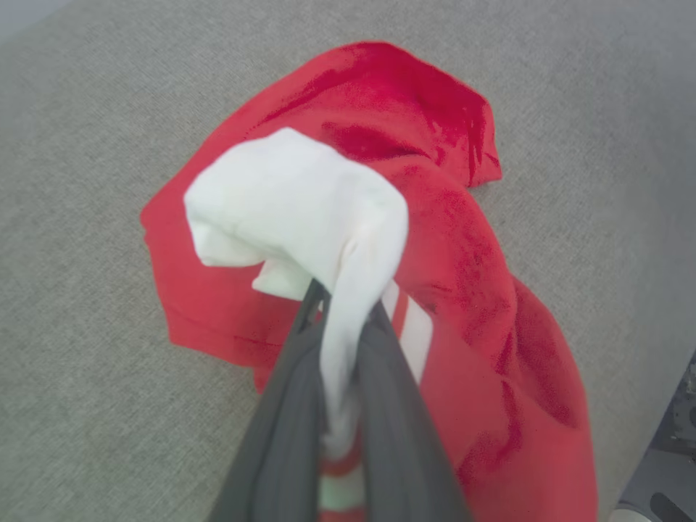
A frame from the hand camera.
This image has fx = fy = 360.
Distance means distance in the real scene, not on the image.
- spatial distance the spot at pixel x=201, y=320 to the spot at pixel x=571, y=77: 10.9 inches.
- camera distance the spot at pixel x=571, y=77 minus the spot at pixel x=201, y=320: 3.5 inches.
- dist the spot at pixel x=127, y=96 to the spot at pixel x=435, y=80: 7.3 inches.
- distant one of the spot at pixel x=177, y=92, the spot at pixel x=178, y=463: The spot at pixel x=177, y=92.
